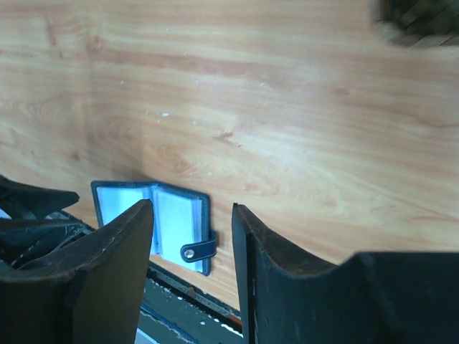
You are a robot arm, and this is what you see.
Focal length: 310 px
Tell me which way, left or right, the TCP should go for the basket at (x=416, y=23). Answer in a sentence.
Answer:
To line up with the basket, the gripper must shift right.
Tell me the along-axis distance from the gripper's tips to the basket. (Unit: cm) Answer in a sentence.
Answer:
Only counting the approach direction, the basket is forward of the fingertip plane by 10.7 cm.
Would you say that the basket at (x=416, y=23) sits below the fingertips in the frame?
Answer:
No.
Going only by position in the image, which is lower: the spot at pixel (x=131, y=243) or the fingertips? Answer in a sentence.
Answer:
In the image, the spot at pixel (x=131, y=243) appears lower than the fingertips.
